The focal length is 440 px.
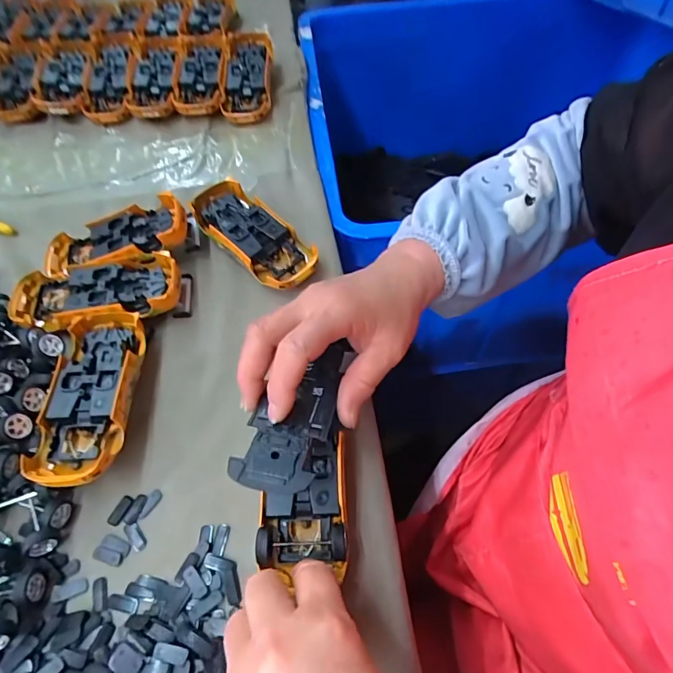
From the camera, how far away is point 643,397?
0.654 feet

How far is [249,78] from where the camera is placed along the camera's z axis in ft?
1.667

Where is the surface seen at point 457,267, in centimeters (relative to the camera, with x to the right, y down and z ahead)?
(8.4, -4.8, 30.6)

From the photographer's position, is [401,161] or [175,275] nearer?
[175,275]

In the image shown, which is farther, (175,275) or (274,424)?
(175,275)

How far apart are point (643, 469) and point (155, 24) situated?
72.4cm

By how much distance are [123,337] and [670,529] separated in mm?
348

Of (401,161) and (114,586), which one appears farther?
(401,161)

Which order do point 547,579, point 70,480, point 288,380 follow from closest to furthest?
point 288,380 < point 70,480 < point 547,579

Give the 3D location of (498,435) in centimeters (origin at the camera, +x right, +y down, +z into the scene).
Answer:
(15.9, 9.7, 43.2)

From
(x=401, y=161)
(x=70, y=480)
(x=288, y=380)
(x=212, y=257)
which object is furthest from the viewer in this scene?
(x=401, y=161)

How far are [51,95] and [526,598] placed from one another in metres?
0.704

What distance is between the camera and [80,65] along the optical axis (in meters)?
0.530

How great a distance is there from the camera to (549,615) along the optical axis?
32.0cm

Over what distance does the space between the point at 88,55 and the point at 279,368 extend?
21.12 inches

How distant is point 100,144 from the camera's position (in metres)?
0.495

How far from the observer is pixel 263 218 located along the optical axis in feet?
1.282

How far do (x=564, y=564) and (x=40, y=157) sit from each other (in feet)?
2.074

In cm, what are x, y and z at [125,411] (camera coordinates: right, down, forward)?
(-14.5, 5.1, 30.1)

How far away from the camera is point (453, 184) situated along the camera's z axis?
347 mm

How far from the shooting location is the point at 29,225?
0.439m

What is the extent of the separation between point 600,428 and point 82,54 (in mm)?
675

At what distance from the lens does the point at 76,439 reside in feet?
0.991
